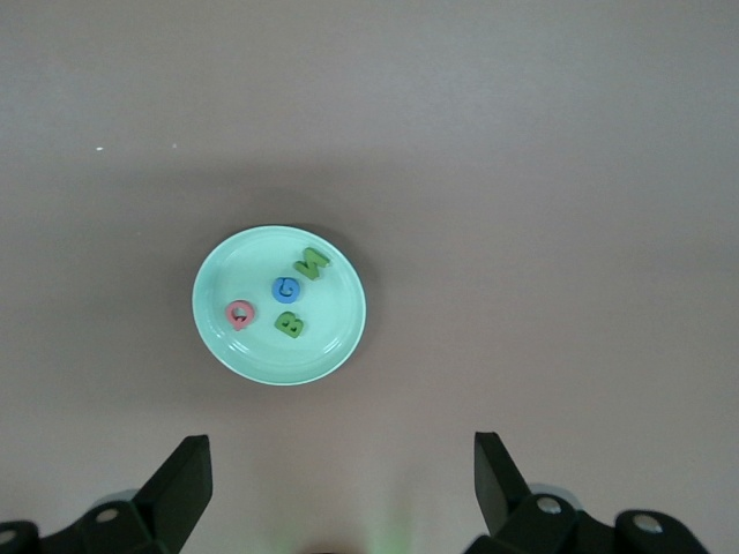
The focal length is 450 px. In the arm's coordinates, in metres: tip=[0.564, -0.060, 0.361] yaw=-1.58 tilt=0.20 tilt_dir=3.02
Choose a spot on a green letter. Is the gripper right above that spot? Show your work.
Green letter: pixel (316, 260)
Going straight down, the gripper lands at: (366, 232)
Error right in the picture ≈ -0.057 m
Error up in the picture ≈ -0.030 m
Picture right, in the arm's axes = (cos(yaw), sin(yaw)) = (cos(-1.58), sin(-1.58)) = (-0.009, -1.000)
Picture up, in the arm's axes = (-sin(yaw), cos(yaw)) = (1.000, -0.009)
Move = error right × picture right + error up × picture up = -0.057 × (-0.009, -1.000) + (-0.030) × (1.000, -0.009) = (-0.029, 0.057) m
Goal = tip + move = (0.564, -0.060) + (-0.029, 0.057) = (0.535, -0.003) m
Distance to move = √((-0.029)² + 0.057²) = 0.064 m
Lined up (within 0.02 m)? 0.064 ≥ 0.02, so no
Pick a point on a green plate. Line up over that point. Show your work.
Green plate: pixel (293, 343)
Going straight down, the gripper lands at: (366, 232)
Error right in the picture ≈ -0.091 m
Error up in the picture ≈ -0.138 m
Picture right, in the arm's axes = (cos(yaw), sin(yaw)) = (cos(-1.58), sin(-1.58)) = (-0.009, -1.000)
Picture up, in the arm's axes = (-sin(yaw), cos(yaw)) = (1.000, -0.009)
Move = error right × picture right + error up × picture up = -0.091 × (-0.009, -1.000) + (-0.138) × (1.000, -0.009) = (-0.137, 0.092) m
Goal = tip + move = (0.564, -0.060) + (-0.137, 0.092) = (0.427, 0.032) m
Distance to move = √((-0.137)² + 0.092²) = 0.165 m
Lined up before moving (within 0.02 m)? 0.165 ≥ 0.02, so no
